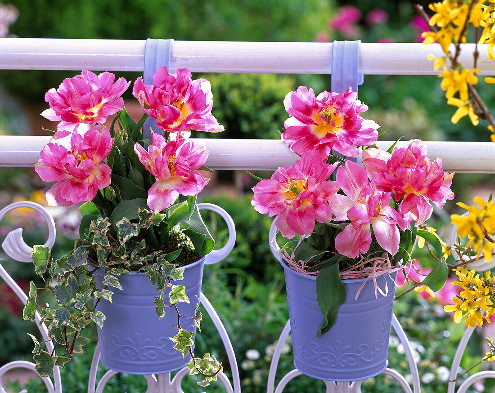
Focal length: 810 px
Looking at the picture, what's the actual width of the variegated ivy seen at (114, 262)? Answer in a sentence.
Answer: The estimated width of the variegated ivy seen at (114, 262) is 26.9 centimetres.
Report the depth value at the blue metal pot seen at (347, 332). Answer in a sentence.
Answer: The camera sees the blue metal pot seen at (347, 332) at a depth of 107.4 centimetres.
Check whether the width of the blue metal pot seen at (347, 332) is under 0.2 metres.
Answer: yes
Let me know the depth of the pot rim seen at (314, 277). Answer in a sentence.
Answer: The depth of the pot rim seen at (314, 277) is 105.7 centimetres.
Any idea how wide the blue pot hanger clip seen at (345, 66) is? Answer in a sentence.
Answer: Width-wise, the blue pot hanger clip seen at (345, 66) comes in at 3.7 centimetres.
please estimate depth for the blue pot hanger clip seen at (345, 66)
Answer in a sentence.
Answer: Looking through the camera, the blue pot hanger clip seen at (345, 66) is about 112.2 centimetres away.
